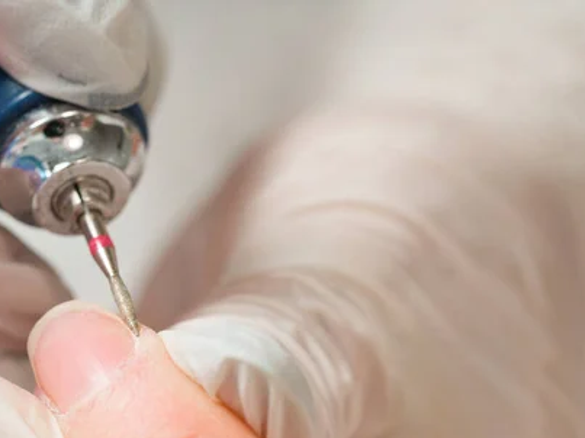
Query: I'd like the distance from the camera to the drill bit at (108, 264). A rough figure will do. Write numbers in words.
Result: fourteen centimetres
